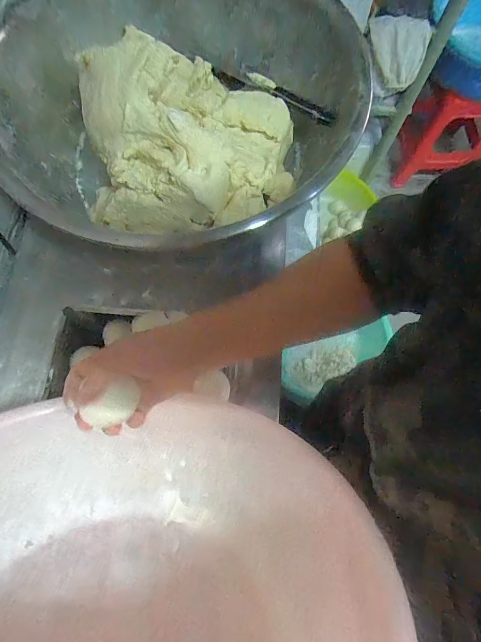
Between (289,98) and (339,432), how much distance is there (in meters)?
0.550

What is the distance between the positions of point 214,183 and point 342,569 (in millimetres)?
495

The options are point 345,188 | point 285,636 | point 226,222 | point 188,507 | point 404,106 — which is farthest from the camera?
point 345,188

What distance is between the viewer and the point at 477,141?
65.70 inches

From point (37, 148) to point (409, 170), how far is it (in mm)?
1824

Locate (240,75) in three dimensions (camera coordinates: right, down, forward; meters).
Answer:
(-0.001, -0.516, 0.754)

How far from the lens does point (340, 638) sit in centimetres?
29.0

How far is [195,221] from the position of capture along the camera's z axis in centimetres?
57.0

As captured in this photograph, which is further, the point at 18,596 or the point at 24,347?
the point at 24,347

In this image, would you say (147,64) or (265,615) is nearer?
(265,615)

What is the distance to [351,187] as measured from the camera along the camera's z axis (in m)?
1.642

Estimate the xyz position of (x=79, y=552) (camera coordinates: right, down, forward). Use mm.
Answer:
(-195, 280, 434)

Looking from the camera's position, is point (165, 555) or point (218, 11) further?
point (218, 11)

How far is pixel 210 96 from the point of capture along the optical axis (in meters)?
0.592

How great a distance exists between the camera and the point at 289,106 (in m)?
0.606

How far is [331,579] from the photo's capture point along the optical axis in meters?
0.330

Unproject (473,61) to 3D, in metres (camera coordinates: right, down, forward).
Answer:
(0.803, -0.892, 1.234)

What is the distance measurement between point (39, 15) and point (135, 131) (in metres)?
0.248

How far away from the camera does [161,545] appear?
44.8 centimetres

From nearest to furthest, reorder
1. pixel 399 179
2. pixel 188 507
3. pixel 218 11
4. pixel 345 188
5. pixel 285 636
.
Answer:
pixel 285 636 < pixel 188 507 < pixel 218 11 < pixel 345 188 < pixel 399 179

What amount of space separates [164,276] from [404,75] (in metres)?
1.136

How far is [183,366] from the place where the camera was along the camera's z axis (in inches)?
22.67

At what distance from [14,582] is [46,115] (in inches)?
27.56
